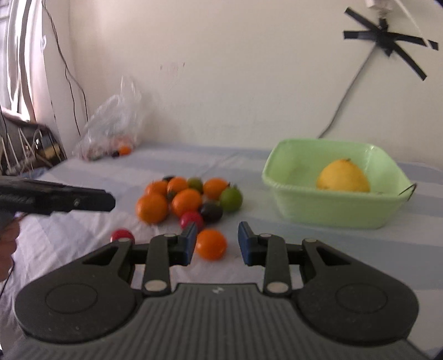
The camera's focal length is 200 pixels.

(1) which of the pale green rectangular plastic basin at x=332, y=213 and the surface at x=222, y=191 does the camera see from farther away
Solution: The surface at x=222, y=191
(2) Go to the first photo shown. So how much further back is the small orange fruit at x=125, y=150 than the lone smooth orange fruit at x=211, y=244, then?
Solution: 37.6 centimetres
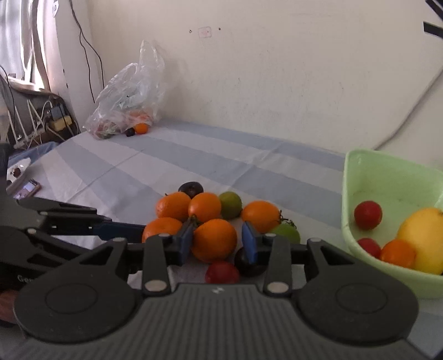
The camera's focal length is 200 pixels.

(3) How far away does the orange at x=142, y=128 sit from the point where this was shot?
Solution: 46.9 centimetres
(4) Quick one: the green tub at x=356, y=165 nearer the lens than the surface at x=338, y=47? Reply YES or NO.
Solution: YES
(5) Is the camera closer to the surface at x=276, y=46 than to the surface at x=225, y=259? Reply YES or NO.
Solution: NO
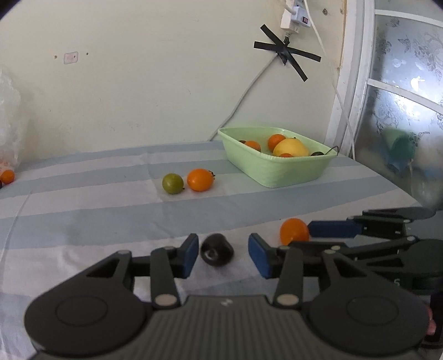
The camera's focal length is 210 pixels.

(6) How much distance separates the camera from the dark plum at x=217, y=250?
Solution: 16.0 centimetres
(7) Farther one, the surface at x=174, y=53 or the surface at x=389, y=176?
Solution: The surface at x=389, y=176
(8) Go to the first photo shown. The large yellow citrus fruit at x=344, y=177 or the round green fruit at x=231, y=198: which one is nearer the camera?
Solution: The large yellow citrus fruit
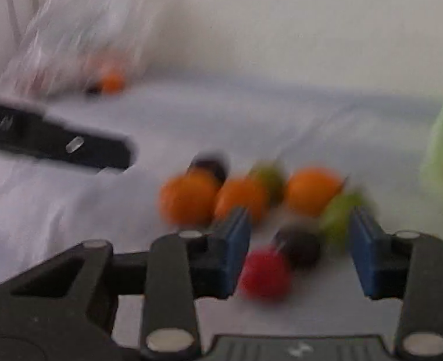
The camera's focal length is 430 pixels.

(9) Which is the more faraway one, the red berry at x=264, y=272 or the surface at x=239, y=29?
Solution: The surface at x=239, y=29
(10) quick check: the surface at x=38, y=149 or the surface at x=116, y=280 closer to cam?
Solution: The surface at x=116, y=280
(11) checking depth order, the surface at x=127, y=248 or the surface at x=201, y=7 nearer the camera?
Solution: The surface at x=127, y=248
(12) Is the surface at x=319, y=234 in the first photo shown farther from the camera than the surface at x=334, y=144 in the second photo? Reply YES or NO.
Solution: NO
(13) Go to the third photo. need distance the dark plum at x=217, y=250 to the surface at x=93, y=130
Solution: 39.4 centimetres
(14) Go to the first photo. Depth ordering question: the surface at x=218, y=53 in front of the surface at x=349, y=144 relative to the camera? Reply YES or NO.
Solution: NO
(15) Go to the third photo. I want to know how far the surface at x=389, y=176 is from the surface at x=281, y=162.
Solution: 51.6 centimetres
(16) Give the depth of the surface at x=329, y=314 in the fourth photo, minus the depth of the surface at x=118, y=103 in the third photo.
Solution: -16.9 centimetres
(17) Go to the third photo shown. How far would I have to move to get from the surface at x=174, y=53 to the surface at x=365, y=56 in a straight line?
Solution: 59.2 centimetres
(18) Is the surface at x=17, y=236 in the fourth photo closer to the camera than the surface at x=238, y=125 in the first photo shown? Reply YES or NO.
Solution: YES
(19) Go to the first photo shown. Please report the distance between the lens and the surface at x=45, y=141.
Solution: 64.4 centimetres
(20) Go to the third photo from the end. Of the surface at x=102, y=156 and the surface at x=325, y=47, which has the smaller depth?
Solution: The surface at x=325, y=47
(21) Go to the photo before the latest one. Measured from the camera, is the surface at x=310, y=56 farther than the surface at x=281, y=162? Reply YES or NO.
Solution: YES
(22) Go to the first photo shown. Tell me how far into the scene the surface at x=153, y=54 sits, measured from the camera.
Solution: 48.4 centimetres
